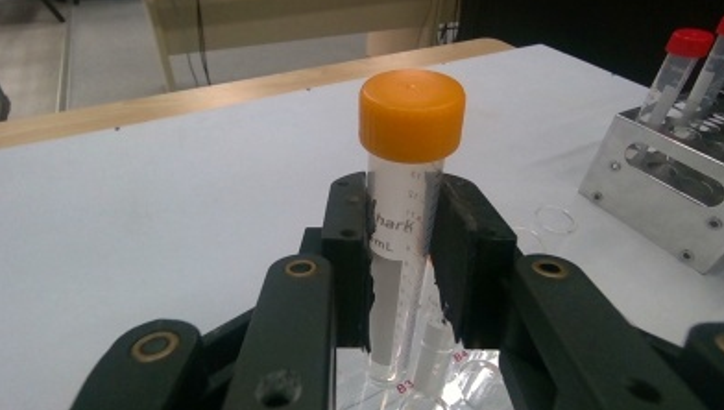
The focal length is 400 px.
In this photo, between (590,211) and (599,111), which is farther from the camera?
(599,111)

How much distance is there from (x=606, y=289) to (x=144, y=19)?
3.44m

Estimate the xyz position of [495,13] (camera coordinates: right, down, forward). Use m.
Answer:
(0.473, -0.676, 1.408)

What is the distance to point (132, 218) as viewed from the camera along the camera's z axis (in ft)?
0.94

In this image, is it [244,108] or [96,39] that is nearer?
[244,108]

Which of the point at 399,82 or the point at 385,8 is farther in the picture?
the point at 385,8

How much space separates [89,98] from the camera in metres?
1.89

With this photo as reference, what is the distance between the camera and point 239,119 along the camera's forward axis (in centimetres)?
40.4

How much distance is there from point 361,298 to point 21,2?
4.29 meters

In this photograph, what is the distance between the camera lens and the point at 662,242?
0.29 m

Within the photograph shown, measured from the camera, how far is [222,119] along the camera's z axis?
0.40m

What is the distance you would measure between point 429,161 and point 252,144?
0.32 m

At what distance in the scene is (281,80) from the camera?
1.713 feet

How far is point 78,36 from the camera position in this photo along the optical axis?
254.6 centimetres

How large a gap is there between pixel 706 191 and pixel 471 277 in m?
0.28

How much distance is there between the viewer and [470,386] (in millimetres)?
198

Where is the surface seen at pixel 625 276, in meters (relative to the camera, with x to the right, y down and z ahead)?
(0.176, 0.048, 0.269)
